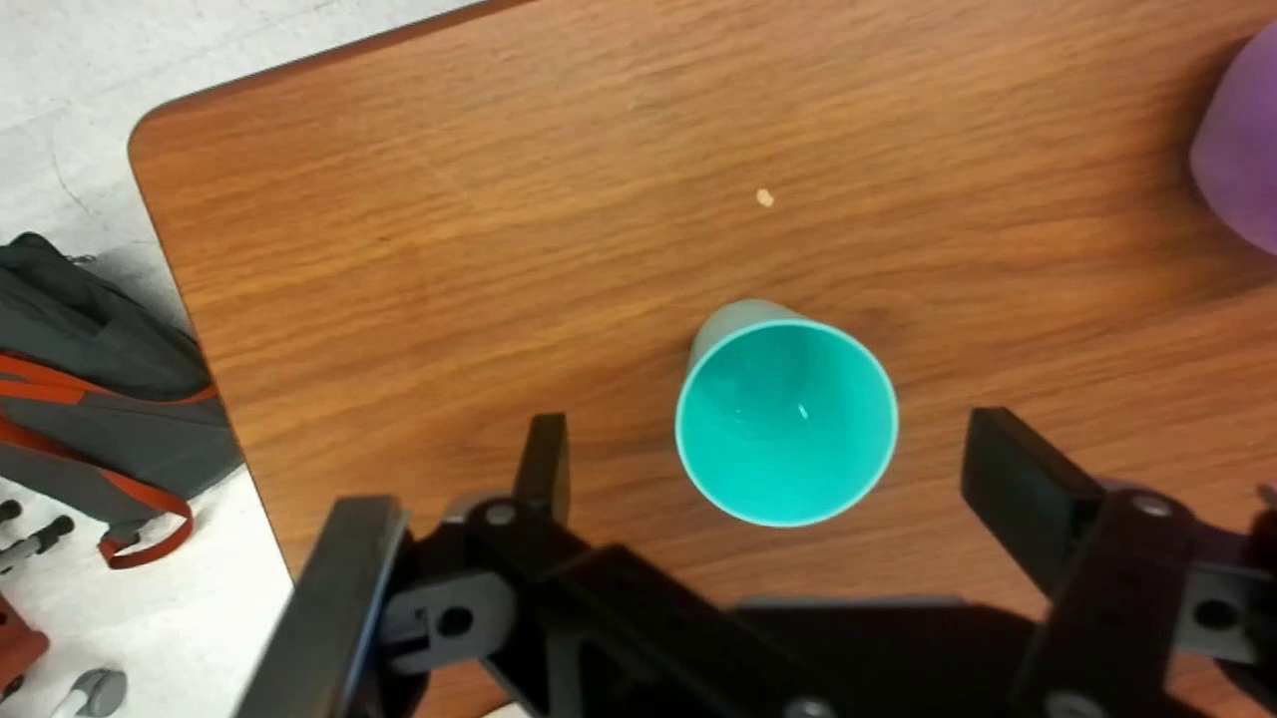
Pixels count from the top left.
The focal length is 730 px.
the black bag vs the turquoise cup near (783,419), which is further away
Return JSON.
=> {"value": "black bag"}
